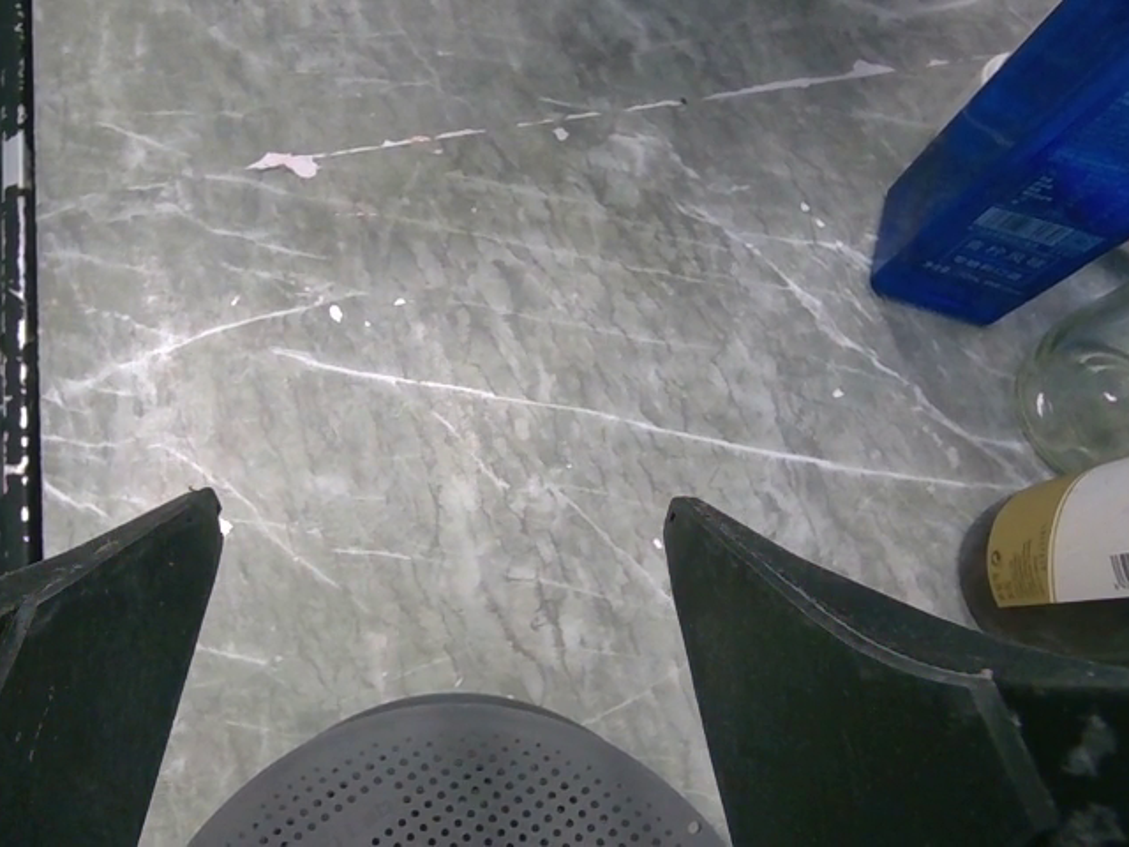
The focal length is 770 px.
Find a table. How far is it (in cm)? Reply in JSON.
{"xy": [441, 512], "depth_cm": 31.9}
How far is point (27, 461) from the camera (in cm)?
32.4
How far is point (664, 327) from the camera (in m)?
0.345
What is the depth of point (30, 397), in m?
0.333
